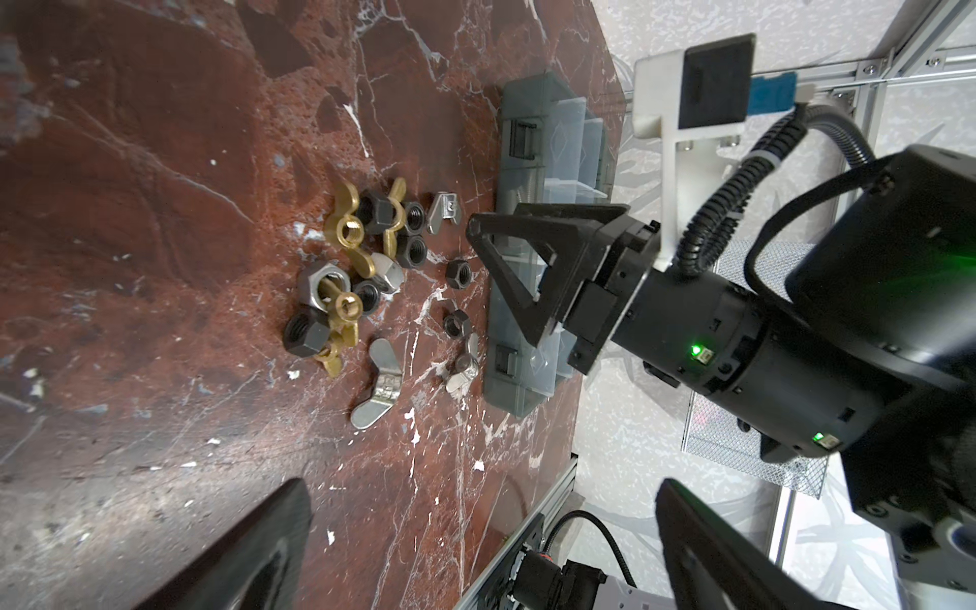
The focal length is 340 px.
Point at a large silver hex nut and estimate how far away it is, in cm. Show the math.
Position in the image: (388, 278)
Edge pixels: (373, 260), (399, 286)
Apparent size = √((399 − 373)² + (286 − 260)²) = 37 px
Actual size ≈ 2.0 cm
Distance from the camera = focal length × actual size ÷ apparent size = 340 × 2.0 ÷ 37 = 18.4 cm
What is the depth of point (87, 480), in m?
0.124
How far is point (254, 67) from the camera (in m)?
0.148
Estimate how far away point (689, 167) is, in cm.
15.7
